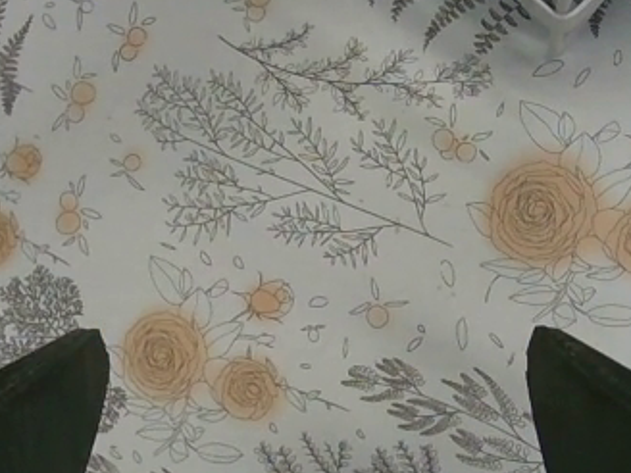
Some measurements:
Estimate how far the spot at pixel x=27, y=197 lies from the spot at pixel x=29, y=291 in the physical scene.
45 mm
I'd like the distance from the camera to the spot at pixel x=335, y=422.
312 mm
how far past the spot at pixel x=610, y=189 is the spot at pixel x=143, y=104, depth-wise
56 mm
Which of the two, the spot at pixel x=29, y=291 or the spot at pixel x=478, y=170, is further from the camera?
the spot at pixel x=29, y=291
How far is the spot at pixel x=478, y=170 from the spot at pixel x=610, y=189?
51 mm
